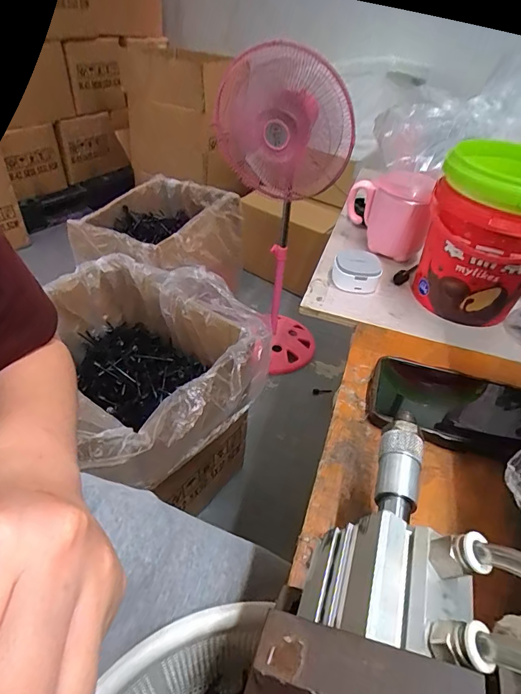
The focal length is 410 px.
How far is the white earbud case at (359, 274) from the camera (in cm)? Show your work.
Edges: (331, 272), (382, 271)
True size ≈ 6.1 cm
Size in pixels = √((382 - 331)² + (272 - 271)²) = 51 px
Distance from the camera = focal length × true size / size in pixels = 410 × 6.1 / 51 = 49.0 cm
